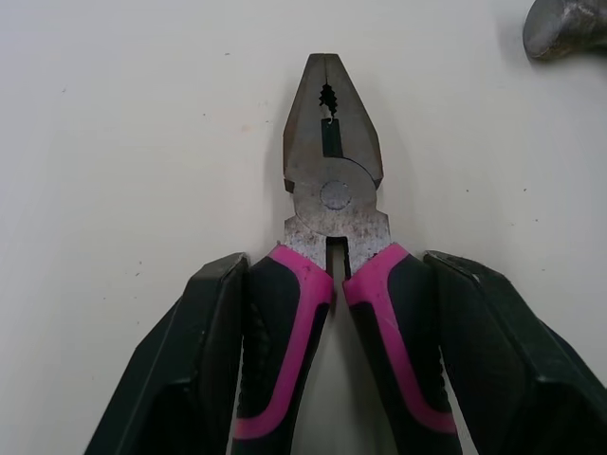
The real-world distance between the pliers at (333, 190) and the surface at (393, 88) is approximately 3.7 cm.
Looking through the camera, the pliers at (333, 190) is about 9.6 cm away.
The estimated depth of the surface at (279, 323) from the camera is 8.2 cm.
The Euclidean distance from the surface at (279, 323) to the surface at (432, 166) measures 6.0 cm.
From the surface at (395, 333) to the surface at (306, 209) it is 3.8 cm.
